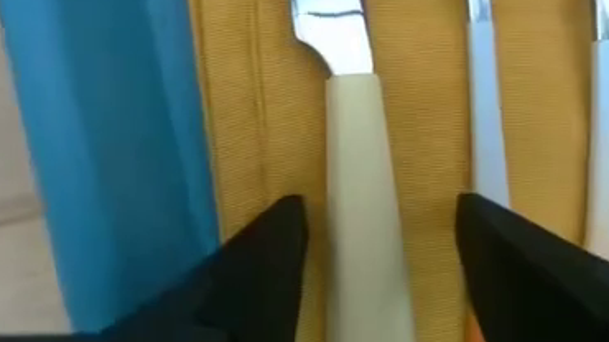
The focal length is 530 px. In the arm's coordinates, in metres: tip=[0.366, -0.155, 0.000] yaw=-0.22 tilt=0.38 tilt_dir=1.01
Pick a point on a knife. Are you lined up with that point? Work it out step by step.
Knife: at (362, 196)
Where the gripper would land: (374, 211)
Offset right in the picture ≈ -0.003 m
Offset up in the picture ≈ 0.004 m
Picture right, in the arm's axes = (cos(yaw), sin(yaw)) = (cos(-0.22), sin(-0.22)) = (0.976, -0.218)
Picture up, in the arm's axes = (-sin(yaw), cos(yaw)) = (0.218, 0.976)
Move = offset right · picture right + offset up · picture up = -0.003 · (0.976, -0.218) + 0.004 · (0.218, 0.976) = (-0.002, 0.005) m
Target = tip + move = (0.366, -0.155) + (-0.002, 0.005) = (0.364, -0.150) m
Distance to move = √((-0.002)² + 0.005²) = 0.005 m
Lined up (within 0.02 m)? 0.005 < 0.02, so yes
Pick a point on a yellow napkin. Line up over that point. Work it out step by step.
Yellow napkin: at (420, 148)
Where the gripper would land: (374, 211)
Offset right in the picture ≈ 0.011 m
Offset up in the picture ≈ 0.013 m
Picture right, in the arm's axes = (cos(yaw), sin(yaw)) = (cos(-0.22), sin(-0.22)) = (0.976, -0.218)
Picture up, in the arm's axes = (-sin(yaw), cos(yaw)) = (0.218, 0.976)
Move = offset right · picture right + offset up · picture up = 0.011 · (0.976, -0.218) + 0.013 · (0.218, 0.976) = (0.014, 0.010) m
Target = tip + move = (0.366, -0.155) + (0.014, 0.010) = (0.380, -0.145) m
Distance to move = √(0.014² + 0.010²) = 0.017 m
Lined up to begin with (within 0.02 m)? 0.017 < 0.02, so yes
